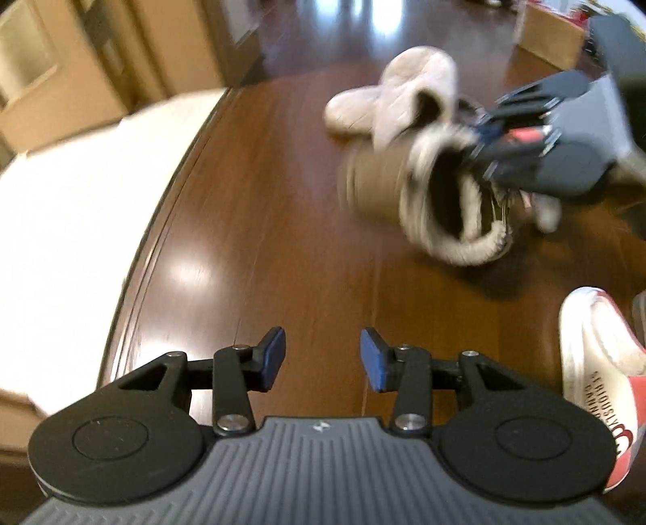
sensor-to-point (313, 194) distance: 37 centimetres
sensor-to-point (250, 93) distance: 49 centimetres
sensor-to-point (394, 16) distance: 70 centimetres
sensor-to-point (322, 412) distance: 26 centimetres
